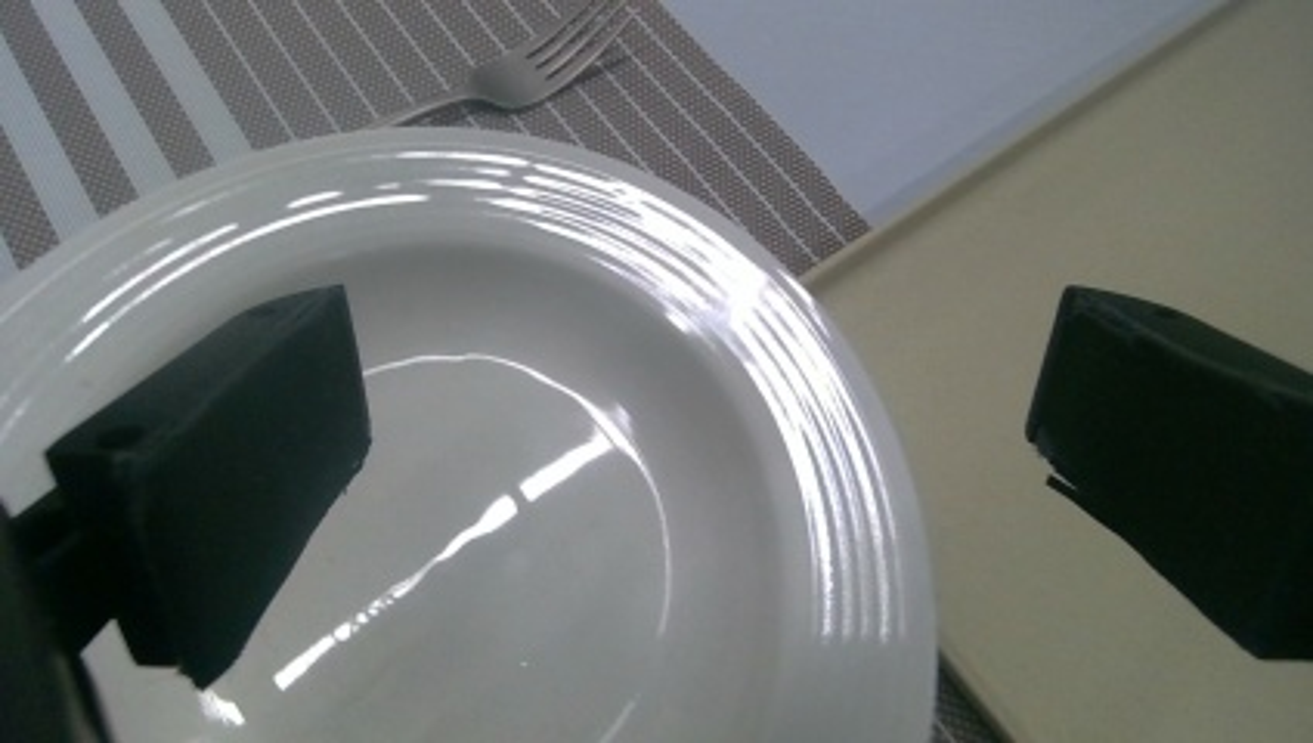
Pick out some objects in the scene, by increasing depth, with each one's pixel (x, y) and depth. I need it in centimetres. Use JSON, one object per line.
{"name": "white plate", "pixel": [623, 478], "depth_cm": 17.3}
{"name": "striped placemat", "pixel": [106, 103], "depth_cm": 20.5}
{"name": "silver fork", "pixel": [546, 63], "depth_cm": 23.3}

